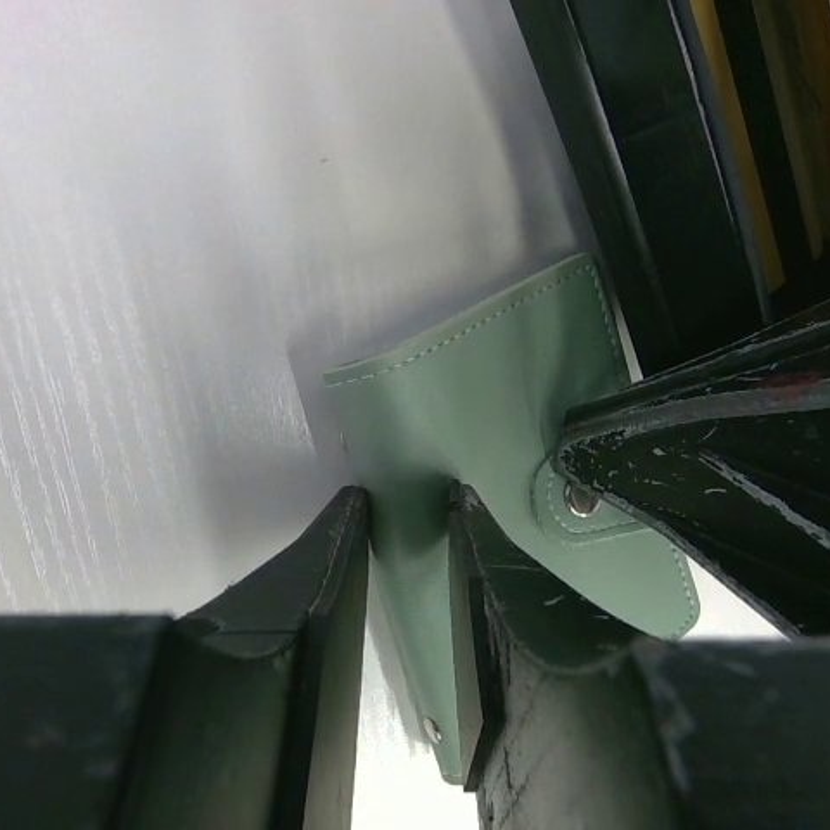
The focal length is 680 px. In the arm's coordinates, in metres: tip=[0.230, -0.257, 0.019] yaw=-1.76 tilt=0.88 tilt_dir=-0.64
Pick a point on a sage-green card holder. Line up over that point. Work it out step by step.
Sage-green card holder: pixel (483, 389)
Spot straight below the gripper: (407, 503)
Offset right in the picture ≈ 0.017 m
Offset up in the picture ≈ 0.025 m
Picture right, in the arm's axes = (cos(yaw), sin(yaw)) = (cos(-1.76), sin(-1.76)) = (-0.188, -0.982)
Picture up, in the arm's axes = (-sin(yaw), cos(yaw)) = (0.982, -0.188)
Move = offset right · picture right + offset up · picture up = 0.017 · (-0.188, -0.982) + 0.025 · (0.982, -0.188) = (0.021, -0.021) m
New position = tip + move = (0.230, -0.257) + (0.021, -0.021) = (0.251, -0.278) m
Distance to move = √(0.021² + (-0.021)²) = 0.030 m
Lined up already (within 0.02 m)? 0.030 ≥ 0.02, so no
